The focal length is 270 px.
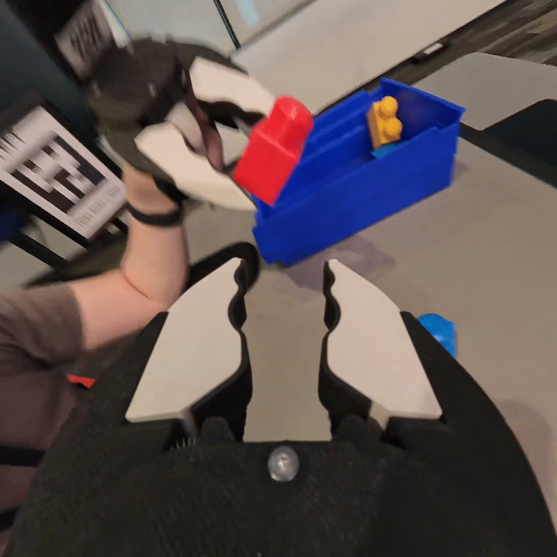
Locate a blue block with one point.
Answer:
(440, 332)

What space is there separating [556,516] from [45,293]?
0.540m

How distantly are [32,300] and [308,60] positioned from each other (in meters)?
2.768

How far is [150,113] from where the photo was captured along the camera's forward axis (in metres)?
0.190

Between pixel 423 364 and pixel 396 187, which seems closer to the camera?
pixel 423 364

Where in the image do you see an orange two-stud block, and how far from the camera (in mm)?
(385, 123), 427 mm

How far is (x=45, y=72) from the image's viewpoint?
1.036 metres

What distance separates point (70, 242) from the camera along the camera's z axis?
2927 millimetres

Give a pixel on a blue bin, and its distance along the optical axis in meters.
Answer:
(366, 206), 0.363 meters

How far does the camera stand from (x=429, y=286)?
29.6cm

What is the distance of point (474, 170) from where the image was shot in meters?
0.362

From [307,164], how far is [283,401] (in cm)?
41.3

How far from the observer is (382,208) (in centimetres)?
37.1

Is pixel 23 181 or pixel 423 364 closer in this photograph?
pixel 423 364

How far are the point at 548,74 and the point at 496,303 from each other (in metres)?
0.436

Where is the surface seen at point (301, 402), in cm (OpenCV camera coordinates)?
(2.7, 13.4, 28.9)

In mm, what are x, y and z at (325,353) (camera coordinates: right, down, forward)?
(14, 22, 78)

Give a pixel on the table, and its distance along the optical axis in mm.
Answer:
[486, 285], 267 mm

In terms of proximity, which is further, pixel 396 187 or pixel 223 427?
pixel 396 187

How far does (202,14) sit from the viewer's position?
2.057 metres

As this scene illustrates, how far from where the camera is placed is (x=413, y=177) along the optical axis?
34.1 centimetres
